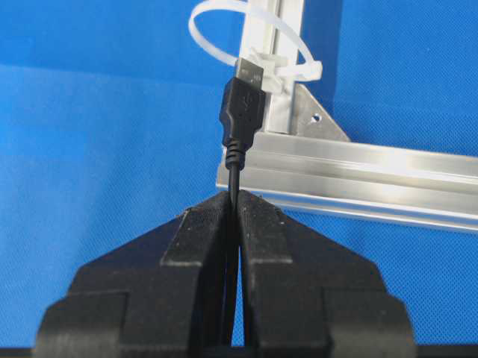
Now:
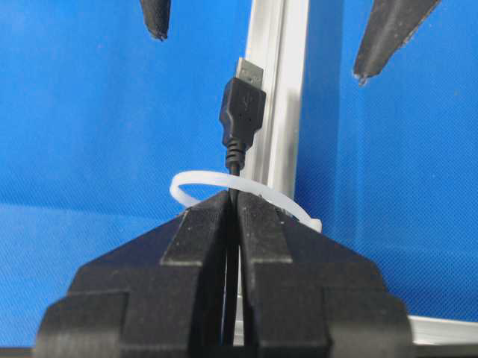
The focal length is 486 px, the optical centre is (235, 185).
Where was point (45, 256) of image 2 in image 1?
[79, 112]
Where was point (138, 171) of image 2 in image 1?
[161, 43]
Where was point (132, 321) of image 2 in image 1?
on the gripper
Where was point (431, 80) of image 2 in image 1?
out of view
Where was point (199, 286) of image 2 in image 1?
on the gripper
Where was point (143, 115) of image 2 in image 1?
out of view
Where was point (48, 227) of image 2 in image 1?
[81, 88]
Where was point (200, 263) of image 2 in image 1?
on the gripper
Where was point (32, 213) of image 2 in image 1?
[67, 77]
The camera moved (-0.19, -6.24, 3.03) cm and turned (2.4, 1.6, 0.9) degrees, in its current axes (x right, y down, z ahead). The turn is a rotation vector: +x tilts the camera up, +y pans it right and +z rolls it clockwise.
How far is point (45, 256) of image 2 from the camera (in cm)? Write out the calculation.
Same point in image 1: (79, 112)
Lens distortion: small
Corrected for the turn = (79, 112) rotated by (-2.4, -1.6, -0.9) degrees = (64, 135)
Parallax in y = 135 - 256 = -121 px
Pixels from centre = 135 - 185 = -50 px
Depth = (focal length × move down - pixels from centre × move ahead) / parallax = (486 × (-6.24) - (-50) × 3.03) / (-121) = (-3032.64 - (-151.5)) / (-121) = -2881.14 / (-121) = 23.8 cm
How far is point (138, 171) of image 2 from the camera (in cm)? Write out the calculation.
Same point in image 1: (161, 43)
Lens distortion: small
Corrected for the turn = (161, 43) rotated by (-2.4, -1.6, -0.9) degrees = (146, 66)
Parallax in y = 66 - 171 = -105 px
Pixels from centre = 66 - 185 = -119 px
Depth = (focal length × move down - pixels from centre × move ahead) / parallax = (486 × (-6.24) - (-119) × 3.03) / (-105) = (-3032.64 - (-360.57)) / (-105) = -2672.07 / (-105) = 25.4 cm
